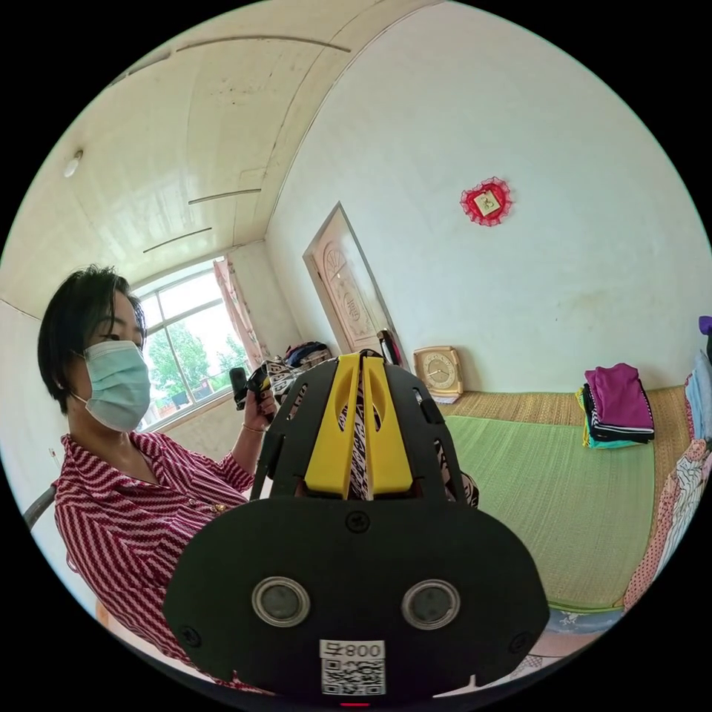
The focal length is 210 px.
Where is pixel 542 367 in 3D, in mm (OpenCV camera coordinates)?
(1085, 17, 937)

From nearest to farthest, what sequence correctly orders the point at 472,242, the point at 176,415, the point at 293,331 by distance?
the point at 472,242
the point at 176,415
the point at 293,331

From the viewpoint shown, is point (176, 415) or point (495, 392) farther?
point (176, 415)

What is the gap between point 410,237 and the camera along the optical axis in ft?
4.26

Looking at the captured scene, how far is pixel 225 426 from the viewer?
2.79 metres

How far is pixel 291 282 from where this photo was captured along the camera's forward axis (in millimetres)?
3112

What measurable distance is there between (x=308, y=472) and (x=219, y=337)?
3680mm

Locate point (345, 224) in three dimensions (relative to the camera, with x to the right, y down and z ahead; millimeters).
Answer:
(-110, -1338, 1737)

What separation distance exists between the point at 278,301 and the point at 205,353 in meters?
1.53

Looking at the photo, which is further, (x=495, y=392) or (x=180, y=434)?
(x=180, y=434)

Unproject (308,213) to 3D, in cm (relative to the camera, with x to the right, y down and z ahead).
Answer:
(-57.5, -177.8, 205.9)

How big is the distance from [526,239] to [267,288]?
143.68 inches

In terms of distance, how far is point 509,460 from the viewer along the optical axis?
0.73 meters

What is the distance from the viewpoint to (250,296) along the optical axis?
10.443 ft

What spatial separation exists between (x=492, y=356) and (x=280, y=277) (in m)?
3.44

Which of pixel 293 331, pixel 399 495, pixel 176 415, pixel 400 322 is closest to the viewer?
pixel 399 495

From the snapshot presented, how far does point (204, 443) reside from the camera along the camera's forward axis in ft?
8.40

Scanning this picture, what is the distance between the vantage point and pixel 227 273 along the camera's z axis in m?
2.98

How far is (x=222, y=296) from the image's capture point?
2947 millimetres

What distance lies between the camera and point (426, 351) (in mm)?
1602

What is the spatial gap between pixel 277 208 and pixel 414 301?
2.73 metres

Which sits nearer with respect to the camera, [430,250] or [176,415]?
[430,250]

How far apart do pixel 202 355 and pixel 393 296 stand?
3.02 metres
